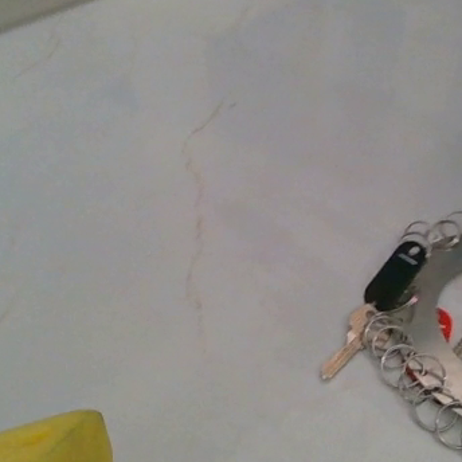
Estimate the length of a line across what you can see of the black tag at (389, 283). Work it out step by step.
Actual size ~ 4.7 cm
Edges: (375, 306), (416, 242)
Apparent size = sqrt((416 - 375)**2 + (306 - 242)**2) = 76 px
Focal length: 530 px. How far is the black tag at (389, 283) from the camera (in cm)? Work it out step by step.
Distance from the camera = focal length * actual size / apparent size = 530 * 4.7 / 76 = 32.8 cm
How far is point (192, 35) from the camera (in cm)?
49.3
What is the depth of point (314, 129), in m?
0.41
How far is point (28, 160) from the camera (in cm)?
37.5
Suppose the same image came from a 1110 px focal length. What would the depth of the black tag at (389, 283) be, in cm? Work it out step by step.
Distance from the camera = focal length * actual size / apparent size = 1110 * 4.7 / 76 = 68.6 cm
